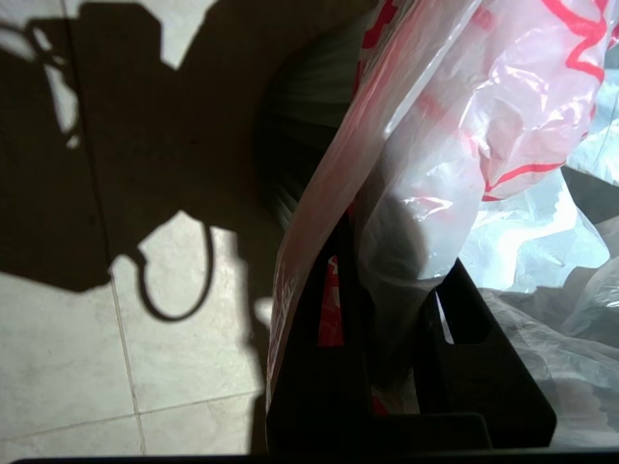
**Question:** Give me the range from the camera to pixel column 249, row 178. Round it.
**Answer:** 38 centimeters from the camera.

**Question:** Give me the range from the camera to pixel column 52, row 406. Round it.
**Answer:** 39 centimeters from the camera.

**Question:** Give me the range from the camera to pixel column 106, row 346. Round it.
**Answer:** 39 centimeters from the camera.

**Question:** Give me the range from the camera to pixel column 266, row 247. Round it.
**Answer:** 40 centimeters from the camera.

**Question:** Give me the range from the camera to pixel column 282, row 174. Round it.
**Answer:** 37 centimeters from the camera.

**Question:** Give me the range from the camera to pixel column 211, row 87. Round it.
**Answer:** 35 centimeters from the camera.

